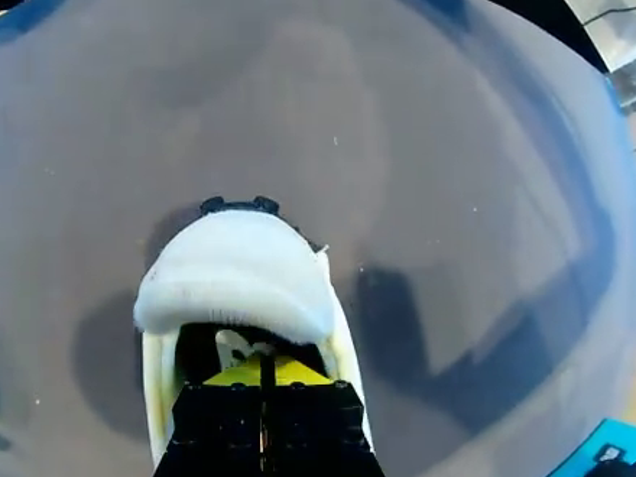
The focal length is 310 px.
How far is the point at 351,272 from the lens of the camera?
184 mm

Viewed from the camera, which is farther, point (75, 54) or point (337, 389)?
point (75, 54)

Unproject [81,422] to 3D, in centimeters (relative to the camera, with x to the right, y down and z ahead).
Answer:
(-15.4, 13.0, 13.3)

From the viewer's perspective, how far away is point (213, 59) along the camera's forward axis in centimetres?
17.7

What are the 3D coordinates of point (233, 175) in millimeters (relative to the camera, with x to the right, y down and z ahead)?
(-49, -37, 173)

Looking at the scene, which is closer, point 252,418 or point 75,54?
point 252,418

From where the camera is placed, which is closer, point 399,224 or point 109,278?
point 109,278

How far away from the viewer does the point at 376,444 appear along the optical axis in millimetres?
178

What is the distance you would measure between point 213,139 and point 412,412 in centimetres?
22.8

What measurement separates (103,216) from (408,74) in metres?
0.242

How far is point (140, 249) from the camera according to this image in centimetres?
15.7

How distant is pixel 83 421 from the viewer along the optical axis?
133 mm

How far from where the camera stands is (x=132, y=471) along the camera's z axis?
0.137 meters

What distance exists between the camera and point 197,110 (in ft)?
0.563

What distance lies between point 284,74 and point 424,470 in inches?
12.60

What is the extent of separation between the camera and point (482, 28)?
24.9 cm

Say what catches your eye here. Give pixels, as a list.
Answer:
- padded heel collar [236, 294]

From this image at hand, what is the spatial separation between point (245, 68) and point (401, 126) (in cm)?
11.6
